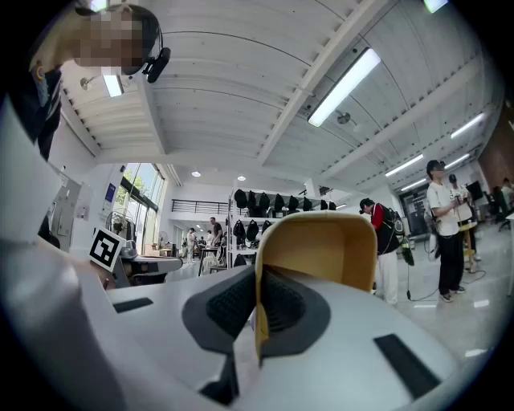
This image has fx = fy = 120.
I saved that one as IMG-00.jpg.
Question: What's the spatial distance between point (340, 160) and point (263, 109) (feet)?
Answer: 7.3

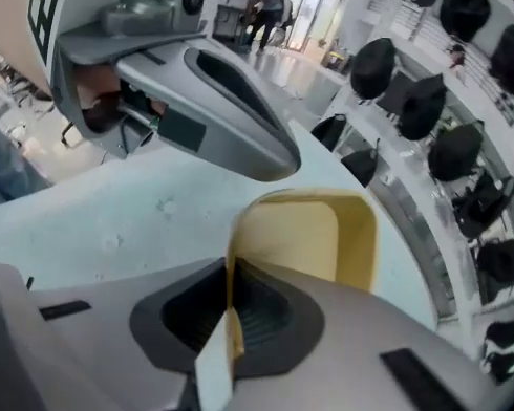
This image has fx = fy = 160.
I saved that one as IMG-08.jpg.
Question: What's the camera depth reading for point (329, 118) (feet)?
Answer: 2.1

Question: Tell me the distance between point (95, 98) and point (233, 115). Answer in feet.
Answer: 0.3

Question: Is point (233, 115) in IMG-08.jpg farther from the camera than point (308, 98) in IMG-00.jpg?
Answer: No

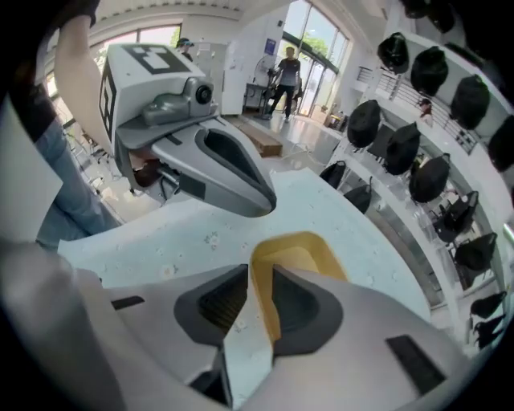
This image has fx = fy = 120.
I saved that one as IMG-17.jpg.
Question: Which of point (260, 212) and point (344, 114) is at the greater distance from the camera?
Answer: point (344, 114)

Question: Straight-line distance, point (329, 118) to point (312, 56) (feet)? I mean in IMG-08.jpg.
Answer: 17.2

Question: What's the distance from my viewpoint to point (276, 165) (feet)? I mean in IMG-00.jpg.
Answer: 8.9

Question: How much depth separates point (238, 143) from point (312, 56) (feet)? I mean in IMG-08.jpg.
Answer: 11.4

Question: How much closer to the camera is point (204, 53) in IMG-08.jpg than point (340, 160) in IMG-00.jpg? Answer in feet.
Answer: 8.2

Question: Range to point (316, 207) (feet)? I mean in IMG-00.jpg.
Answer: 7.9

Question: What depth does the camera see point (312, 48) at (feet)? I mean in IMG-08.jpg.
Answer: 11.2

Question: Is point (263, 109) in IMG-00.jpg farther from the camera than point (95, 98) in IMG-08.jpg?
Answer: Yes

